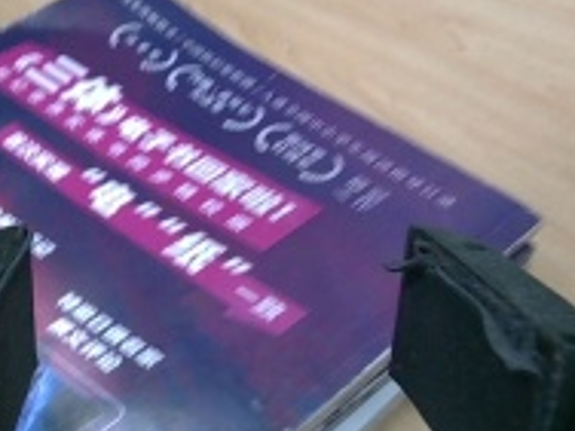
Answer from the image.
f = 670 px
(1) Say whether the point at (x=497, y=35) sits closer to the lens than the point at (x=389, y=325) does. Answer yes or no.
Solution: No
(2) Which is the more faraway one, the point at (x=68, y=401) or the point at (x=258, y=139)?
Solution: point at (x=258, y=139)
(3) Tell me the distance from the viewpoint to the point at (x=22, y=53). Give it in cm.
Solution: 22.8
(4) Is the point at (x=206, y=212) nearer than 30 cm to the camera or not? Answer yes or no.
Solution: Yes
(5) Depth of the point at (x=151, y=87) from the viewer, in cm?
Solution: 21.7
